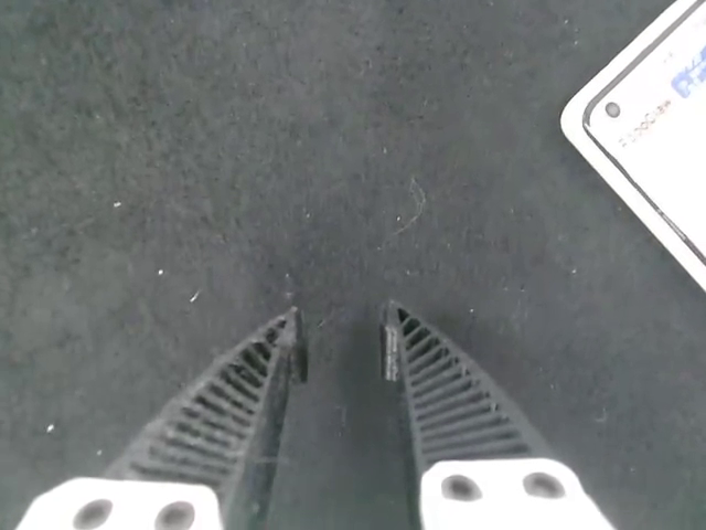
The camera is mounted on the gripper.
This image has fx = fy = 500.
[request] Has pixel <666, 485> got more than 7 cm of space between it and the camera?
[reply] yes
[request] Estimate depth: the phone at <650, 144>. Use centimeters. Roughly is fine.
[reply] Roughly 15 cm from the viewpoint.
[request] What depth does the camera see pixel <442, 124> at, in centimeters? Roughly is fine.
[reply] That's 15 cm.
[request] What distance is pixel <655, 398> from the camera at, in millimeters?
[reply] Somewhere near 147 mm.
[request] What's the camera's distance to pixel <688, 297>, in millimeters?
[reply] About 150 mm.
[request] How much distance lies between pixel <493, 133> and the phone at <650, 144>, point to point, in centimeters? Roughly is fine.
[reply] The distance is about 5 cm.
